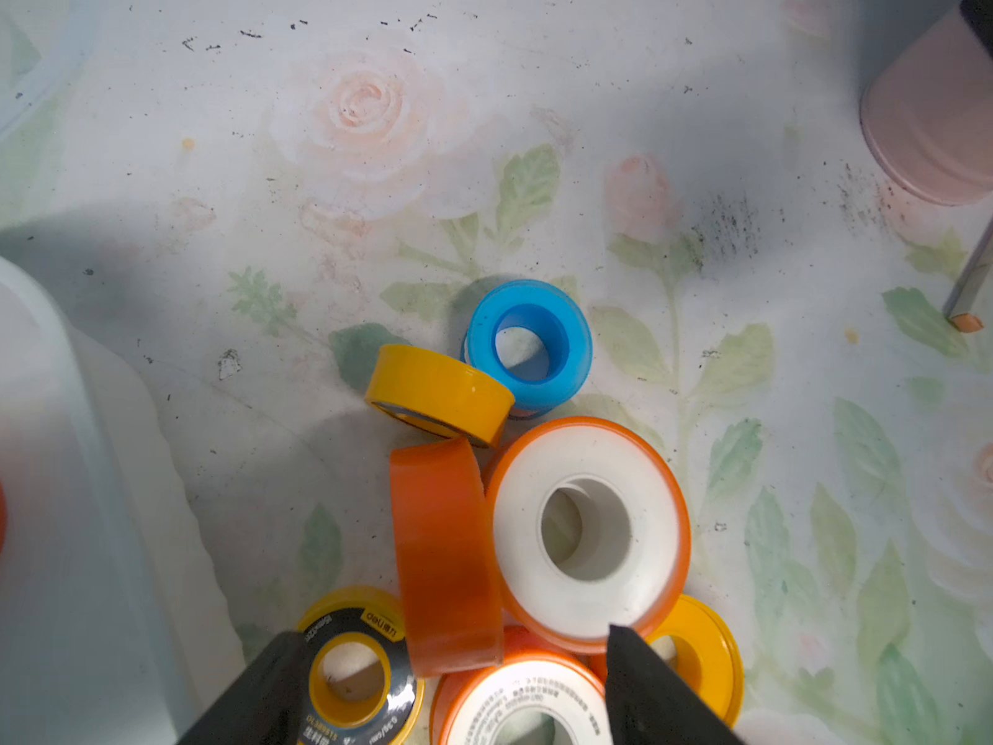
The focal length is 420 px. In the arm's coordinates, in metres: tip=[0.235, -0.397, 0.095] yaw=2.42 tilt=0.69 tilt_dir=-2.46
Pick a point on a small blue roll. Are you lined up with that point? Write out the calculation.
Small blue roll: at (526, 303)
Going straight down, the gripper lands at: (440, 601)
Offset right in the image ~ 0.040 m
Offset up in the image ~ 0.103 m
Image right, in the arm's axes = (cos(yaw), sin(yaw)) = (cos(2.42), sin(2.42)) = (-0.751, 0.661)
Image up, in the arm's axes = (-sin(yaw), cos(yaw)) = (-0.661, -0.751)
Move = offset right * image right + offset up * image up = 0.040 * (-0.751, 0.661) + 0.103 * (-0.661, -0.751) = (-0.098, -0.051) m
New position = tip + move = (0.235, -0.397) + (-0.098, -0.051) = (0.137, -0.448) m
Distance to move = sqrt((-0.098)**2 + (-0.051)**2) = 0.110 m
Lined up (within 0.02 m)? 0.110 >= 0.02, so no
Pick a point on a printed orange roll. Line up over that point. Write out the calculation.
Printed orange roll: at (448, 570)
Going straight down, the gripper lands at: (440, 601)
Offset right in the image ~ 0.003 m
Offset up in the image ~ 0.008 m
Image right, in the arm's axes = (cos(yaw), sin(yaw)) = (cos(2.42), sin(2.42)) = (-0.751, 0.661)
Image up, in the arm's axes = (-sin(yaw), cos(yaw)) = (-0.661, -0.751)
Move = offset right * image right + offset up * image up = 0.003 * (-0.751, 0.661) + 0.008 * (-0.661, -0.751) = (-0.008, -0.004) m
New position = tip + move = (0.235, -0.397) + (-0.008, -0.004) = (0.227, -0.401) m
Distance to move = sqrt((-0.008)**2 + (-0.004)**2) = 0.009 m
Lined up already (within 0.02 m)? 0.009 < 0.02, so yes
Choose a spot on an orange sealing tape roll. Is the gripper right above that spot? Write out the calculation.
Orange sealing tape roll: at (543, 681)
Going straight down, the gripper lands at: (440, 601)
Offset right in the image ~ 0.041 m
Offset up in the image ~ -0.035 m
Image right, in the arm's axes = (cos(yaw), sin(yaw)) = (cos(2.42), sin(2.42)) = (-0.751, 0.661)
Image up, in the arm's axes = (-sin(yaw), cos(yaw)) = (-0.661, -0.751)
Move = offset right * image right + offset up * image up = 0.041 * (-0.751, 0.661) + (-0.035) * (-0.661, -0.751) = (-0.008, 0.053) m
New position = tip + move = (0.235, -0.397) + (-0.008, 0.053) = (0.227, -0.344) m
Distance to move = sqrt((-0.008)**2 + 0.053**2) = 0.054 m
Lined up (within 0.02 m)? 0.054 >= 0.02, so no
